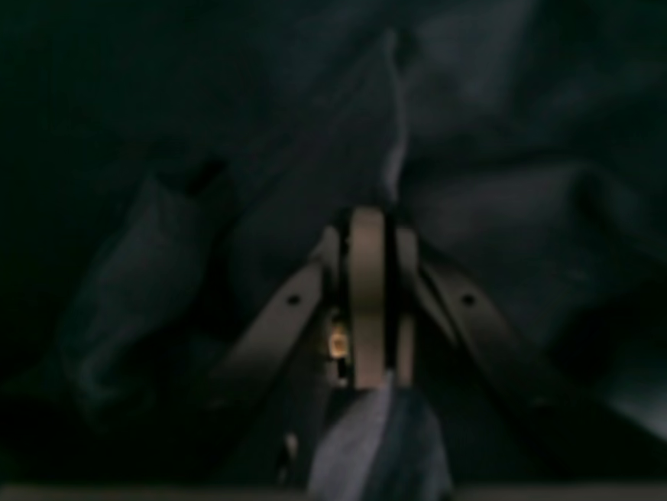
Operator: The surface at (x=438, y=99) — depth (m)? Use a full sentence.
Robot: The camera depth at the surface at (x=438, y=99) is 0.150 m.
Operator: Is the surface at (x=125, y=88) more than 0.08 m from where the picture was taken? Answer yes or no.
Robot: yes
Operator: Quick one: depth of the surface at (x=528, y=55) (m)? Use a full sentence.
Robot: The range from the camera to the surface at (x=528, y=55) is 0.146 m.
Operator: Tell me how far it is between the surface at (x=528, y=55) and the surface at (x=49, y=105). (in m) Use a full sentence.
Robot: A string stretched from the surface at (x=528, y=55) to the surface at (x=49, y=105) would measure 0.199 m.
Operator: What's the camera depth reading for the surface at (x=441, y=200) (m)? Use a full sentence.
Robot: The camera is separated from the surface at (x=441, y=200) by 0.147 m.
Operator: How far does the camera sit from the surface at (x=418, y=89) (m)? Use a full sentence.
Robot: The distance from the camera to the surface at (x=418, y=89) is 0.150 m.
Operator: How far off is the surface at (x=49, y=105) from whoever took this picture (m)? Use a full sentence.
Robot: In this image, the depth of the surface at (x=49, y=105) is roughly 0.197 m.
